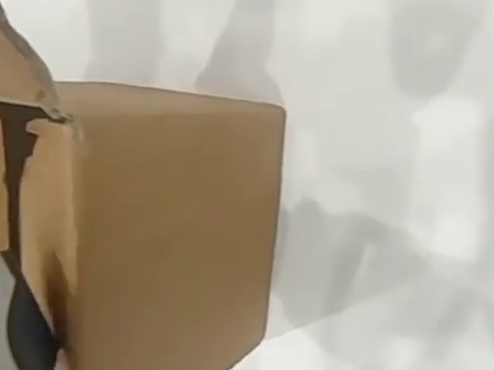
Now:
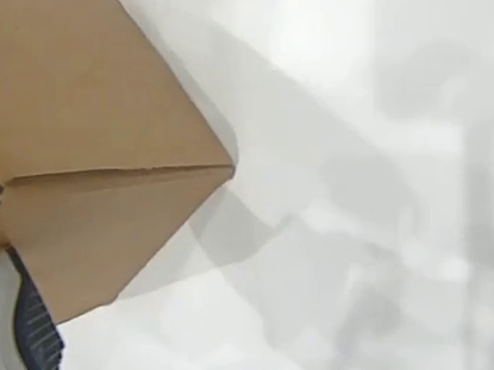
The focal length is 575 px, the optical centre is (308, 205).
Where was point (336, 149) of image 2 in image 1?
out of view
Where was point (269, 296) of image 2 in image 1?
out of view
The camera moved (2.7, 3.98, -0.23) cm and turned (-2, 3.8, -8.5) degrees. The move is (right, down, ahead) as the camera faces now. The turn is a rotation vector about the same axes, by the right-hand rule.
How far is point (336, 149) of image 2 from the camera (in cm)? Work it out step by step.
Match in image 1: out of view, so can't triangulate
Estimated depth ≈ 15.6 cm
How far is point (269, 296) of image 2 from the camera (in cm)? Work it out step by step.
Match in image 1: out of view, so can't triangulate
Estimated depth ≈ 17.1 cm
